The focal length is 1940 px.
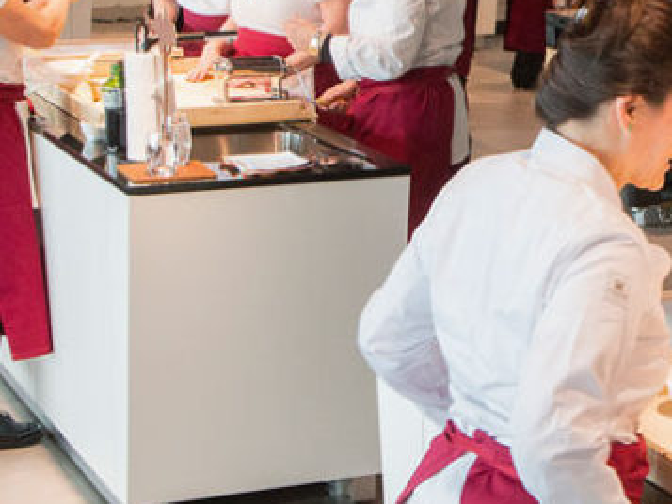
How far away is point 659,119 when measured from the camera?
8.18 ft

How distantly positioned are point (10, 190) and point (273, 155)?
779 millimetres

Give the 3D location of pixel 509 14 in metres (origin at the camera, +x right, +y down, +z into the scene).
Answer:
(0.98, -1.36, 11.01)

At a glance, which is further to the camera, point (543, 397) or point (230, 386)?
point (230, 386)

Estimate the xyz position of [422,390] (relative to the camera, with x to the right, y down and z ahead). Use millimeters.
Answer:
(123, 196, 2774)

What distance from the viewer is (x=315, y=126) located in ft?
17.7

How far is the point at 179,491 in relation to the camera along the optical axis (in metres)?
4.79

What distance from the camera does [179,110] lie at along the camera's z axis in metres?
5.34

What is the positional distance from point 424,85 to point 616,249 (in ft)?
11.1

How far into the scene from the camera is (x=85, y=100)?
5079 mm

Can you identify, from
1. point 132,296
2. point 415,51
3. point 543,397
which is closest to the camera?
point 543,397

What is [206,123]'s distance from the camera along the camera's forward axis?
17.6 ft

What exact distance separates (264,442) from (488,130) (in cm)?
500

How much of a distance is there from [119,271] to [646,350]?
239 centimetres

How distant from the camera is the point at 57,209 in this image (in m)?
5.17

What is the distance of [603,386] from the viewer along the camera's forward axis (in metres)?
2.31

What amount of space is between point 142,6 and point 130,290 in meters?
8.80

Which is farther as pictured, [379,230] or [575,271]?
[379,230]

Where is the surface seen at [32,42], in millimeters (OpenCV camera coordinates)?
(-790, -552, 5181)

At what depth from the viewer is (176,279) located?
4.64m

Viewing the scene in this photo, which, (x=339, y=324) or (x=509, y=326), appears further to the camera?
(x=339, y=324)

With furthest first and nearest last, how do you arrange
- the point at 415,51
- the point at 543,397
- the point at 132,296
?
the point at 415,51, the point at 132,296, the point at 543,397

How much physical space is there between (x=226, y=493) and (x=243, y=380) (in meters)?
0.30
